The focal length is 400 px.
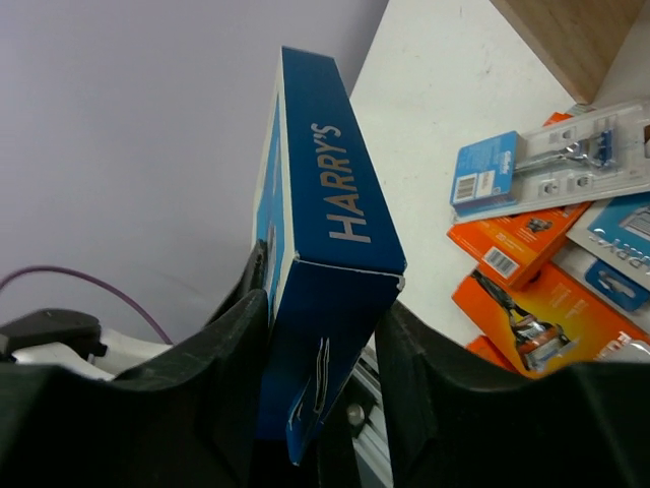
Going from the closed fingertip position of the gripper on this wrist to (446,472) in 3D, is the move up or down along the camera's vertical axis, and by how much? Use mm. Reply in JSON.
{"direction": "down", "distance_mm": 17}

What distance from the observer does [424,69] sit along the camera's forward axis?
24.73 inches

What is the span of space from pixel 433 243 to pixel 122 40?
1.755ft

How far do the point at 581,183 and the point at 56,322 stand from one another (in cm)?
52.1

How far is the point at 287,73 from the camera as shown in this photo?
0.210m

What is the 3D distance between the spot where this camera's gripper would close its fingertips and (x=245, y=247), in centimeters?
67.6

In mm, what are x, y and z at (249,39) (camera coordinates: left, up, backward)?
(125, 345, -674)

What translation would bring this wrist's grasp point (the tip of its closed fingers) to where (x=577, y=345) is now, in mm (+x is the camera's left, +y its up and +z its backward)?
(-234, -74, -210)

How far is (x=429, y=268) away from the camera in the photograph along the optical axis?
0.533 metres

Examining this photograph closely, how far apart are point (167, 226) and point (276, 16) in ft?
1.351

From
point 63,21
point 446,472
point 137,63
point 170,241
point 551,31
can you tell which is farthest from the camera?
point 170,241

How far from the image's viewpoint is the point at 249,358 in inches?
3.85

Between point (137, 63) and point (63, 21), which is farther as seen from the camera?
point (137, 63)

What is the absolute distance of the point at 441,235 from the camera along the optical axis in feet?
1.740

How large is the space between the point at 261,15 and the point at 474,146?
0.445 metres

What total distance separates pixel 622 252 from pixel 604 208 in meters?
0.043

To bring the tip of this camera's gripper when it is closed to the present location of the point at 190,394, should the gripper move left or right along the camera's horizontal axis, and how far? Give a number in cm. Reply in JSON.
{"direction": "left", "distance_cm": 1.8}

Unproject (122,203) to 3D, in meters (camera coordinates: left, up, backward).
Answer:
(0.331, 0.064, -0.657)

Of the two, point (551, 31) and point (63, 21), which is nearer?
point (551, 31)

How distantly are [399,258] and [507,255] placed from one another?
33.5 centimetres

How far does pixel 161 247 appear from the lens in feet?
2.353

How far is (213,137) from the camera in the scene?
0.700 m

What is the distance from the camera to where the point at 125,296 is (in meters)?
0.706

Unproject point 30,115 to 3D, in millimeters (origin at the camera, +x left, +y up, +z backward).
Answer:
(409, 178, -554)

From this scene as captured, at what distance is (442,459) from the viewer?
0.202 feet

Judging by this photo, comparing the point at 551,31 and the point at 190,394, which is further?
the point at 551,31

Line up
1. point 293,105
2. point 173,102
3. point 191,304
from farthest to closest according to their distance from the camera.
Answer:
point 191,304, point 173,102, point 293,105
